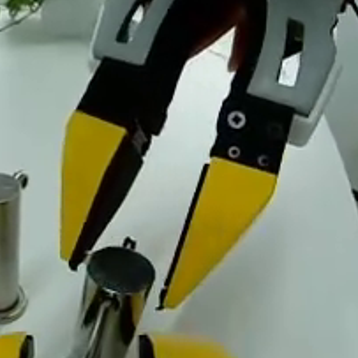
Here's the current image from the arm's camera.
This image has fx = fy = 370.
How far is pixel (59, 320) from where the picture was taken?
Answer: approximately 15.1 centimetres
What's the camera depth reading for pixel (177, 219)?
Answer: approximately 24.7 centimetres
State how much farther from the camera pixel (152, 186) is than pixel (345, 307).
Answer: approximately 6.7 centimetres
